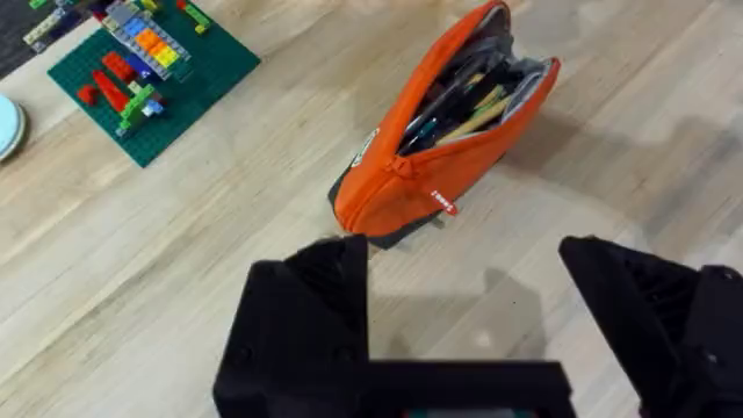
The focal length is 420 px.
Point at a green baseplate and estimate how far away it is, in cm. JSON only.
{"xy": [223, 62], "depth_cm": 43.9}
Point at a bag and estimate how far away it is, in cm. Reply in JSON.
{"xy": [406, 178], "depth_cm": 31.0}
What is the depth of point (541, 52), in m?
0.434
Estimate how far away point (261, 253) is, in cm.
38.7
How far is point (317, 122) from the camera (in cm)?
42.0
